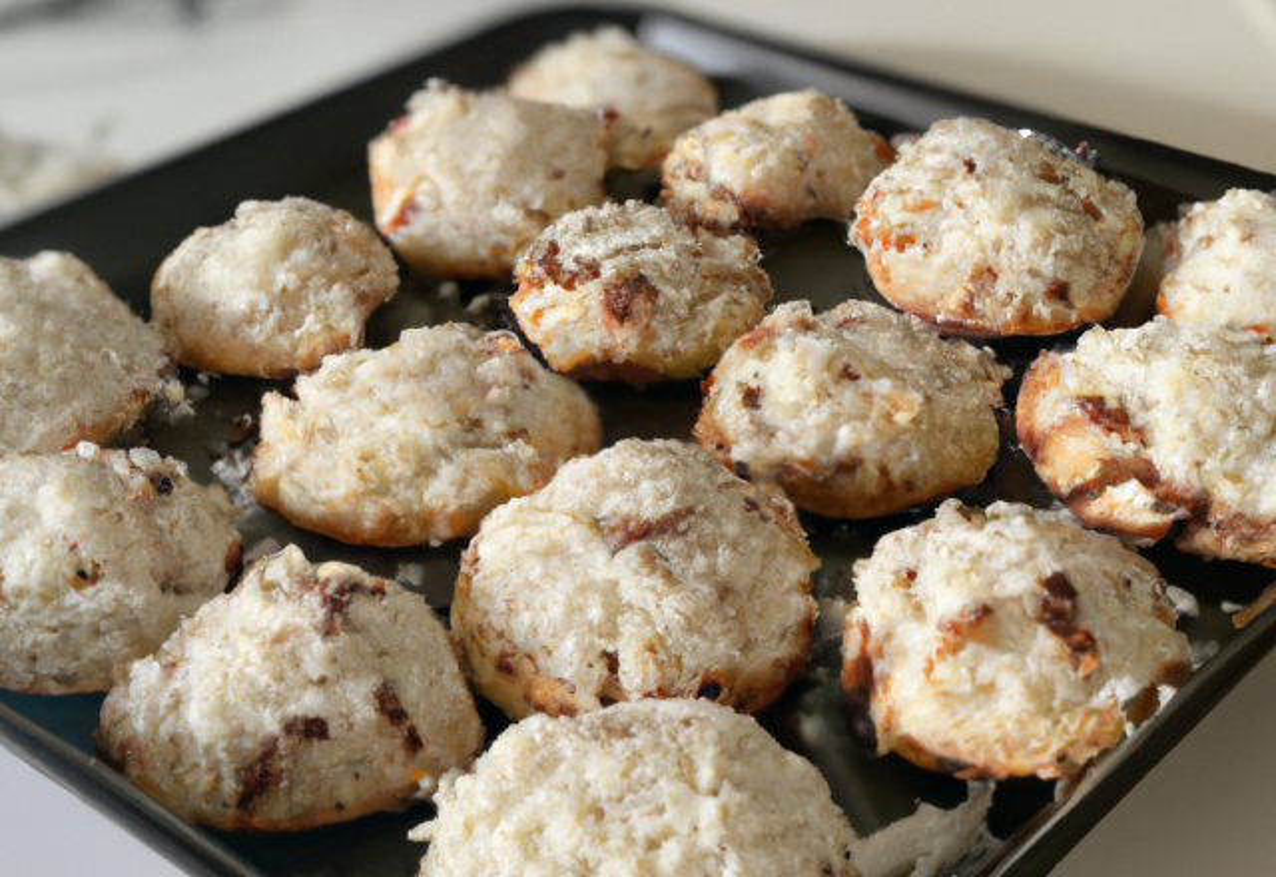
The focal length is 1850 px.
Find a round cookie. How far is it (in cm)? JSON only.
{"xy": [296, 702], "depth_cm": 28.3}
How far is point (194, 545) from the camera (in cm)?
31.6
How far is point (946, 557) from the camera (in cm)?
28.8
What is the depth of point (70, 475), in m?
0.31
